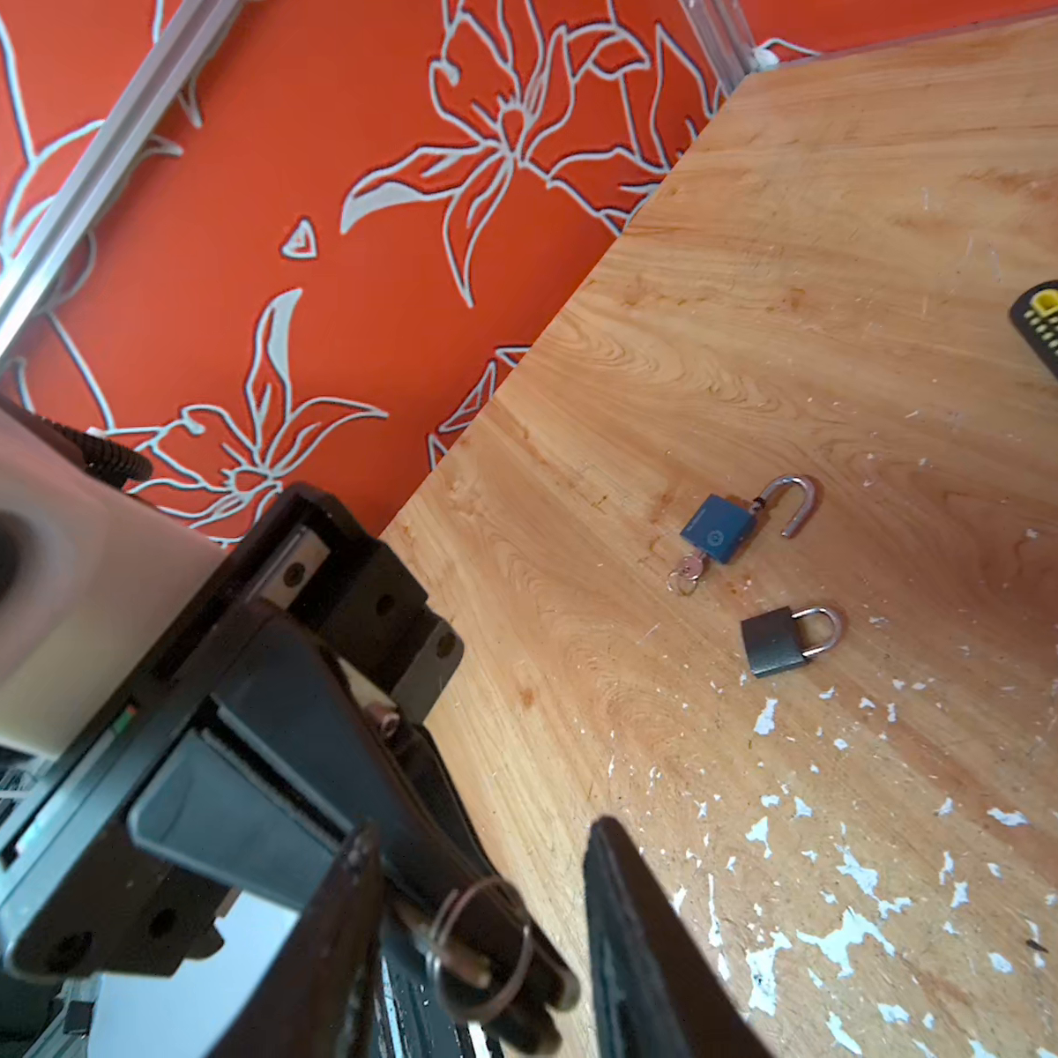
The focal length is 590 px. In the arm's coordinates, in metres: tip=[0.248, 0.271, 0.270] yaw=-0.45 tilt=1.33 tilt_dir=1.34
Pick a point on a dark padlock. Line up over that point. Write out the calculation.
Dark padlock: pixel (778, 651)
Going straight down, the gripper lands at: (916, 1016)
Error right in the picture ≈ 0.004 m
Error up in the picture ≈ 0.146 m
Picture right, in the arm's axes = (cos(yaw), sin(yaw)) = (cos(-0.45), sin(-0.45)) = (0.900, -0.435)
Picture up, in the arm's axes = (-sin(yaw), cos(yaw)) = (0.435, 0.900)
Move = error right × picture right + error up × picture up = 0.004 × (0.900, -0.435) + 0.146 × (0.435, 0.900) = (0.067, 0.130) m
New position = tip + move = (0.248, 0.271) + (0.067, 0.130) = (0.315, 0.401) m
Length of the move = √(0.067² + 0.130²) = 0.146 m
Already lined up (within 0.02 m)? 0.146 ≥ 0.02, so no
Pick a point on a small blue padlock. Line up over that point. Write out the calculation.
Small blue padlock: pixel (719, 526)
Going straight down, the gripper lands at: (916, 1016)
Error right in the picture ≈ -0.001 m
Error up in the picture ≈ 0.237 m
Picture right, in the arm's axes = (cos(yaw), sin(yaw)) = (cos(-0.45), sin(-0.45)) = (0.900, -0.435)
Picture up, in the arm's axes = (-sin(yaw), cos(yaw)) = (0.435, 0.900)
Move = error right × picture right + error up × picture up = -0.001 × (0.900, -0.435) + 0.237 × (0.435, 0.900) = (0.102, 0.214) m
New position = tip + move = (0.248, 0.271) + (0.102, 0.214) = (0.350, 0.485) m
Length of the move = √(0.102² + 0.214²) = 0.237 m
Already lined up (within 0.02 m)? 0.237 ≥ 0.02, so no
